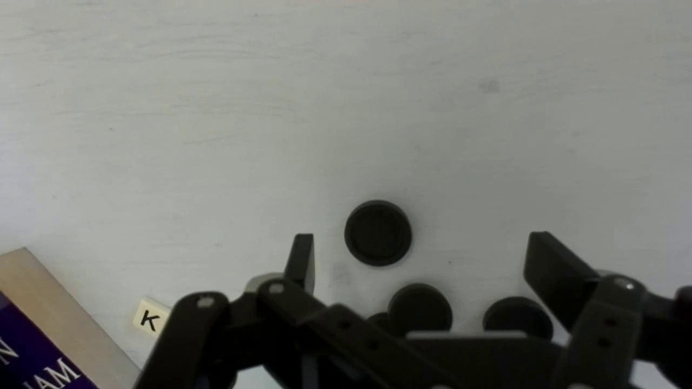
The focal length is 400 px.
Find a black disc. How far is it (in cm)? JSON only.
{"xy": [378, 227], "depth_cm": 18.4}
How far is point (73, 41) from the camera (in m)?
0.182
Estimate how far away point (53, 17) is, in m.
0.180
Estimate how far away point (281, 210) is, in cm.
19.4
